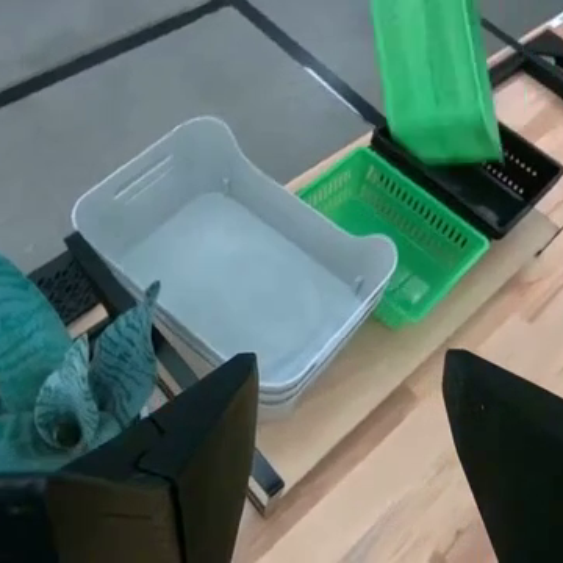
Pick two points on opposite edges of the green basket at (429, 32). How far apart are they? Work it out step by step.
Physical size: about 6.2 cm
Opposite edges: (383, 87), (487, 72)
Size in the image = sqrt((487 - 383)^2 + (87 - 72)^2) = 105 px
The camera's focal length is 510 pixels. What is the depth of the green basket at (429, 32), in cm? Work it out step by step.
Distance from the camera = focal length * physical size / size in the image = 510 * 6.2 / 105 = 30.1 cm
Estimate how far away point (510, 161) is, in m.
0.52
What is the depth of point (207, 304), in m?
0.40
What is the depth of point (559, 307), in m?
0.55
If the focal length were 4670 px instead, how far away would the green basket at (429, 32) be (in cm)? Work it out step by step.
Distance from the camera = focal length * physical size / size in the image = 4670 * 6.2 / 105 = 275.8 cm
